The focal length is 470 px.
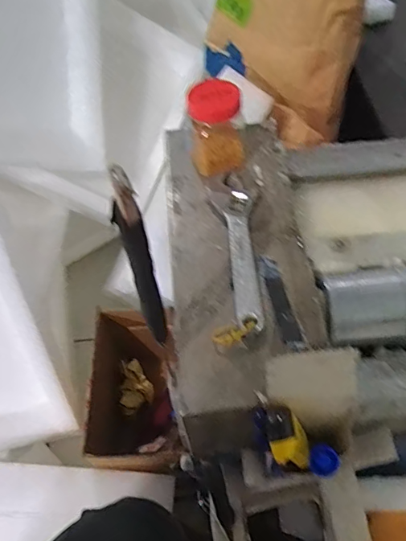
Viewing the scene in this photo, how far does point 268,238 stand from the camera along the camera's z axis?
1.503 ft

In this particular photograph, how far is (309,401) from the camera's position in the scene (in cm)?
33.7

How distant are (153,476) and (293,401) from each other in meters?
0.509

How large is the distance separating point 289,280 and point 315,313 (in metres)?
0.043

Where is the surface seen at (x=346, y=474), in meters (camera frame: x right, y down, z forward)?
(0.139, 0.198, 0.423)

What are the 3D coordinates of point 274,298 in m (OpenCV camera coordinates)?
(0.064, 0.027, 0.412)

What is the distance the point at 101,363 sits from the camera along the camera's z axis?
966 mm

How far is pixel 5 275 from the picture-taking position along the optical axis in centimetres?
81.1

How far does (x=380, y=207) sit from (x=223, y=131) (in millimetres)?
199

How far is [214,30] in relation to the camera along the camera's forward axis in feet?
3.156

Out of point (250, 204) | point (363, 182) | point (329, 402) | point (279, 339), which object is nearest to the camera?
point (329, 402)

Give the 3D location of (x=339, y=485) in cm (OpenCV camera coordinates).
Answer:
(13.4, 21.0, 42.6)

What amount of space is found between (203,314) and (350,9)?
85.7 centimetres

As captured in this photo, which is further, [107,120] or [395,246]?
[107,120]

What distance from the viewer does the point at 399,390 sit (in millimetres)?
406

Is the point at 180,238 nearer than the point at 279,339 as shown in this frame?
No

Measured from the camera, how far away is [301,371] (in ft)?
1.083

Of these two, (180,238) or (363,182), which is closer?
(180,238)

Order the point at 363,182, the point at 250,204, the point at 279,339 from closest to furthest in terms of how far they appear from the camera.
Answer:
1. the point at 279,339
2. the point at 250,204
3. the point at 363,182

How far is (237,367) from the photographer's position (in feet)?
1.234

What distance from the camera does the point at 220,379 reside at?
1.215 ft

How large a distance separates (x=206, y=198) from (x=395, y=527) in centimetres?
46.0

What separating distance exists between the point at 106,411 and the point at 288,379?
75.9 centimetres
